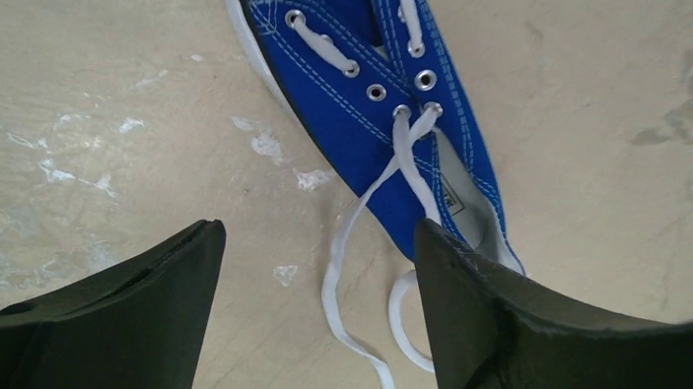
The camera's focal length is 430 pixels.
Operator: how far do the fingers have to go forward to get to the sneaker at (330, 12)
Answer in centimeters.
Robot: 9.5 centimeters.
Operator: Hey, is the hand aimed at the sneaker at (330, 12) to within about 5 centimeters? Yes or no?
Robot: Yes.
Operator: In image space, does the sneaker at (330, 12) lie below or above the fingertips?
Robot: Above.
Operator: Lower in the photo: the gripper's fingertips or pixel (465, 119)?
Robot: The gripper's fingertips.
